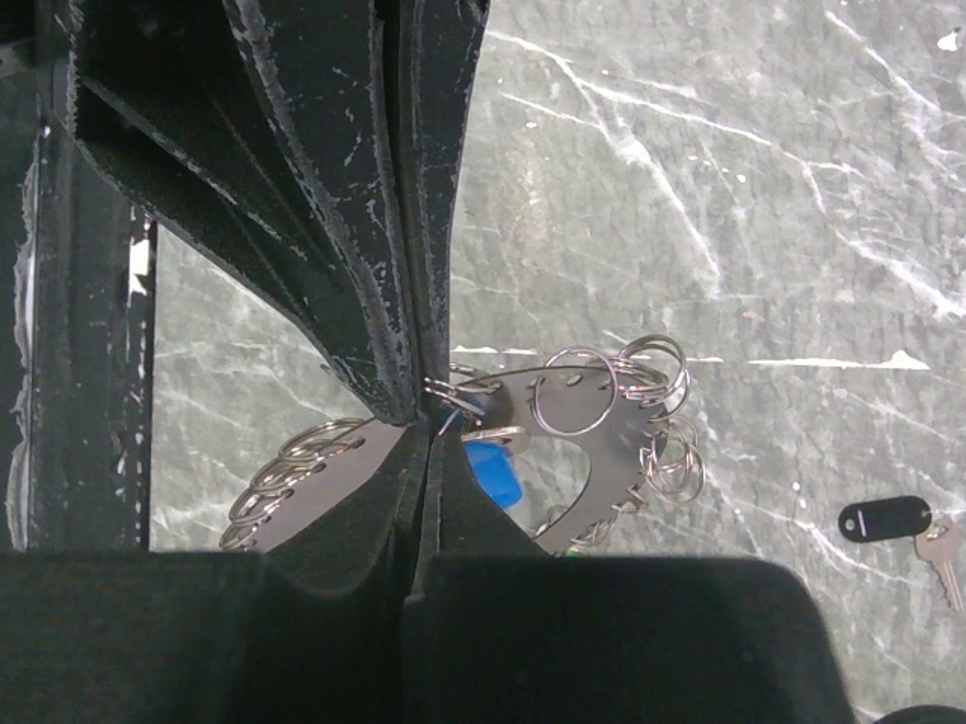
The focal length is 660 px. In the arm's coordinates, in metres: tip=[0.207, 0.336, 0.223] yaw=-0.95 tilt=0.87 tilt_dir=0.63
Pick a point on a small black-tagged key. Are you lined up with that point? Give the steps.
Small black-tagged key: at (885, 519)
Going straight down, the gripper lands at: (450, 391)
Offset right in the image ≈ 0.242 m
Offset up in the image ≈ -0.070 m
Image right, in the arm's axes = (cos(yaw), sin(yaw)) = (cos(-0.95), sin(-0.95)) = (0.582, -0.813)
Image up, in the arm's axes = (-sin(yaw), cos(yaw)) = (0.813, 0.582)
Move = offset right × image right + offset up × image up = 0.242 × (0.582, -0.813) + (-0.070) × (0.813, 0.582) = (0.084, -0.237) m
New position = tip + move = (0.207, 0.336) + (0.084, -0.237) = (0.291, 0.099) m
Length of the move = √(0.084² + (-0.237)²) = 0.251 m
Lined up (within 0.02 m)? 0.251 ≥ 0.02, so no
